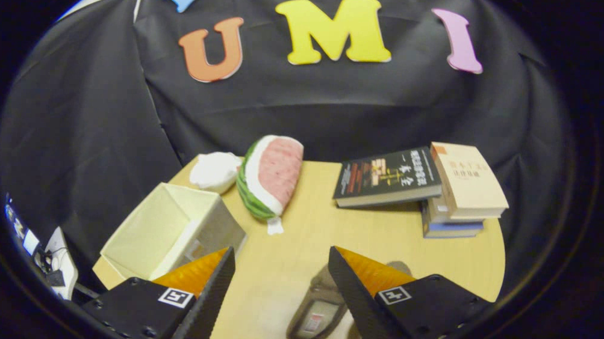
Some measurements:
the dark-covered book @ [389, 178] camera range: 16.3 in
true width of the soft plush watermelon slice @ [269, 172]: 5.7 in
